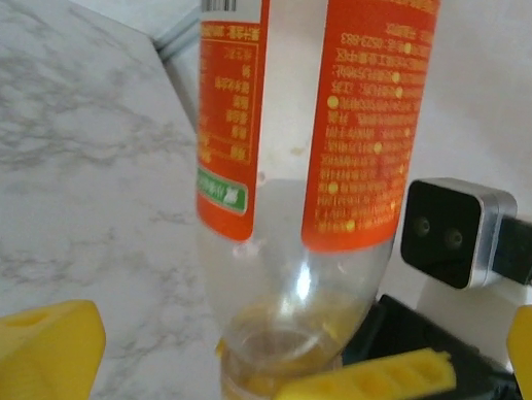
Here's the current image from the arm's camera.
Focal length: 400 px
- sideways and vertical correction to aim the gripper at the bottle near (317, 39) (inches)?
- Right by 0.1 inches, then up by 2.4 inches.
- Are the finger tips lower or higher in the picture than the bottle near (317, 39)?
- Lower.
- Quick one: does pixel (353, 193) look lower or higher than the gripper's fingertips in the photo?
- Higher.
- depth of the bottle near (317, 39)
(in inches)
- Around 3.0 inches.
